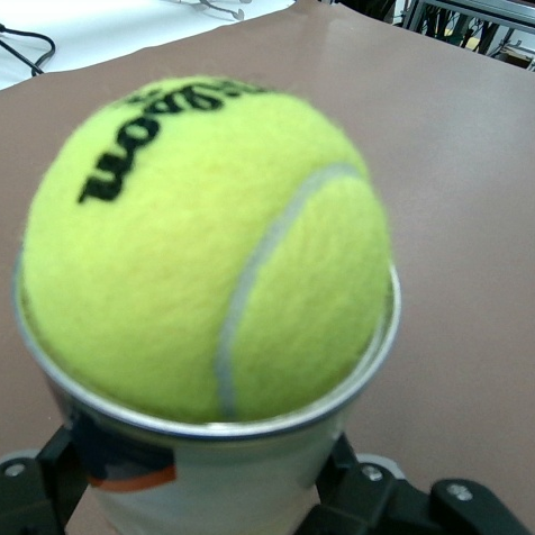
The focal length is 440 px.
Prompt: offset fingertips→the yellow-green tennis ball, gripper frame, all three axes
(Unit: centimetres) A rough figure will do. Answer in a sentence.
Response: For the tool tip to get to the yellow-green tennis ball, move it 1 centimetre to the right, 7 centimetres up and 10 centimetres back.

